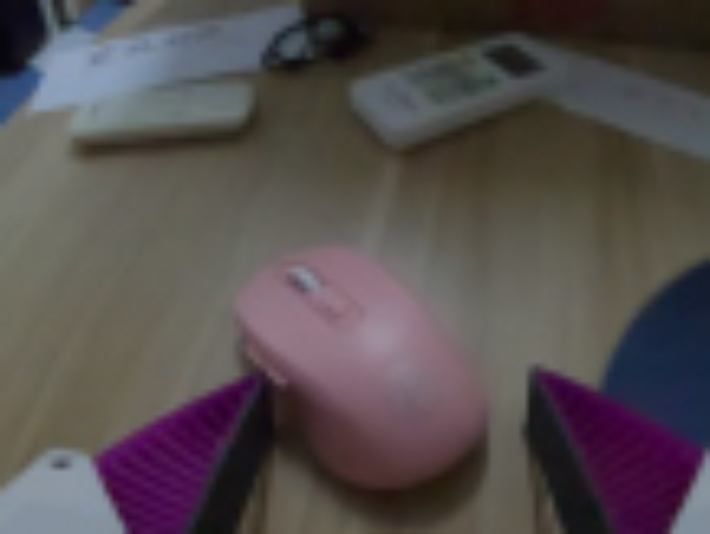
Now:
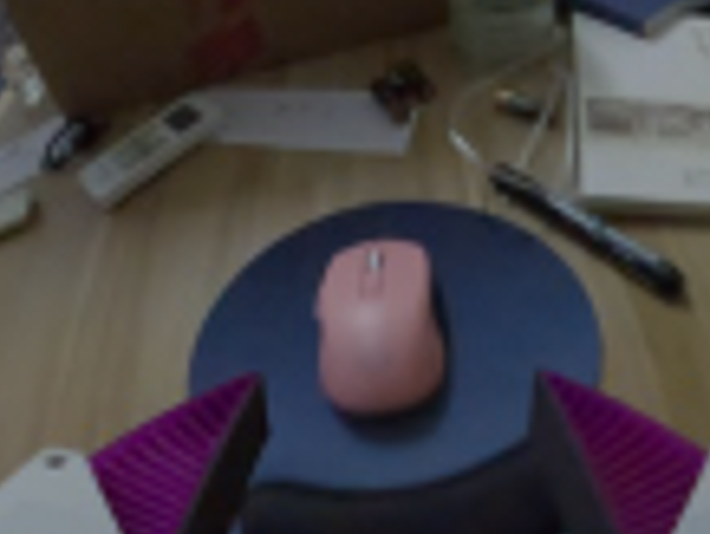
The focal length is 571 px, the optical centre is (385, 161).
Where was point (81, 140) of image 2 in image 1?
[335, 44]
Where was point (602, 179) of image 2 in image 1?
out of view
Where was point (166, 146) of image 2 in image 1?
[496, 89]
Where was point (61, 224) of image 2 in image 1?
[304, 149]
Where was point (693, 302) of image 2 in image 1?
out of view
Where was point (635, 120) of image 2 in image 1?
out of view
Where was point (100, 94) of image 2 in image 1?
out of view
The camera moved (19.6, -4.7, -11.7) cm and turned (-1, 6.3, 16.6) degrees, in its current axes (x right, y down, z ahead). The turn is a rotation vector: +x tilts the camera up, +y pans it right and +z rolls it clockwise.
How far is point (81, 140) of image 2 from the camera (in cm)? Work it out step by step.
Match in image 1: (335, 44)
Lens distortion: too large to triangulate
Estimated depth ≈ 49.1 cm
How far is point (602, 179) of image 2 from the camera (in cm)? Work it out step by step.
Match in image 1: out of view, so can't triangulate
Estimated depth ≈ 34.6 cm
